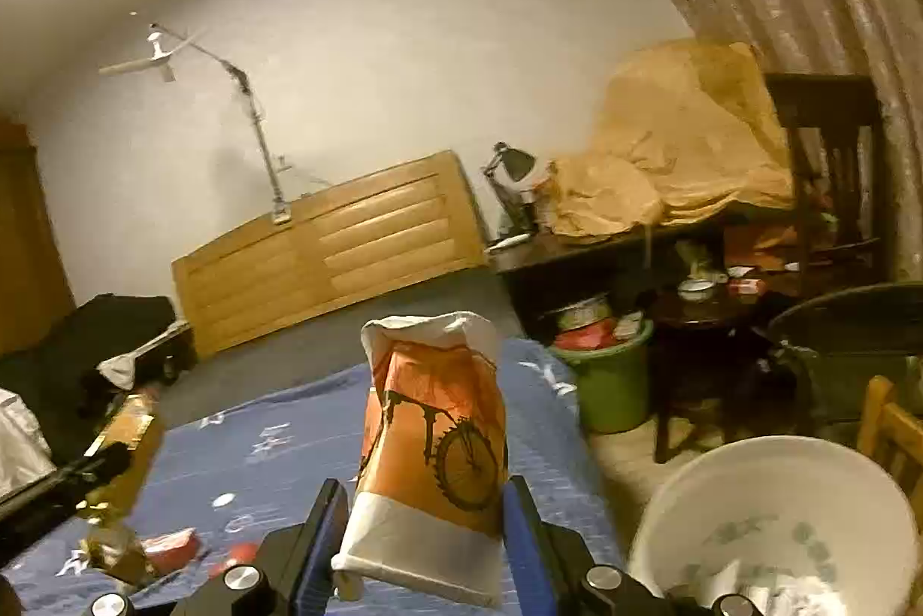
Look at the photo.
| the orange bicycle-print paper bag width (real) | 4 cm |
| the white plastic bucket @ (793,505)–the orange bicycle-print paper bag @ (425,522) distance | 46 cm |
| distant one of the white plastic bucket, the orange bicycle-print paper bag | The white plastic bucket |
